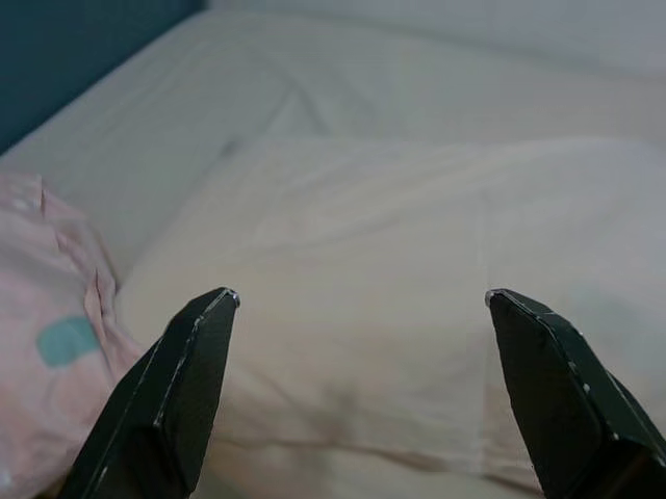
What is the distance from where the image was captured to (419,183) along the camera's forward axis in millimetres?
324

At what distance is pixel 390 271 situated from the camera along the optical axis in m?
0.273

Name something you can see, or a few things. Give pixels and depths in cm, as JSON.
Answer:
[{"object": "pillow", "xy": [416, 270], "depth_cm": 26.9}]

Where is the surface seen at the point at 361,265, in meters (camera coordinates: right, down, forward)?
(0.017, 0.011, 0.280)

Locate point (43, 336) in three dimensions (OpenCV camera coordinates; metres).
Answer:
(-0.216, 0.065, 0.310)

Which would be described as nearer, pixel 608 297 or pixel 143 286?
pixel 608 297

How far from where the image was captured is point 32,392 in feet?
0.933

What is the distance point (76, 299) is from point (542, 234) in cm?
36.0

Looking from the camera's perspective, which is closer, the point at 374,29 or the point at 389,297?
the point at 389,297

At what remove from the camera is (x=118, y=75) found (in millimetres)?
852

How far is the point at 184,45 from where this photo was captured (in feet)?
2.979

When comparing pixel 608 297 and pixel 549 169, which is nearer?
pixel 608 297

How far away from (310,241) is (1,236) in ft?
1.037

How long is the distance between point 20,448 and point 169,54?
0.829 m

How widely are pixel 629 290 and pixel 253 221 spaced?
0.254m

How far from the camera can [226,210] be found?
358 mm

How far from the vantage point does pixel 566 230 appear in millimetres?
272

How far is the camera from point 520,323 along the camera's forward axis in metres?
0.096
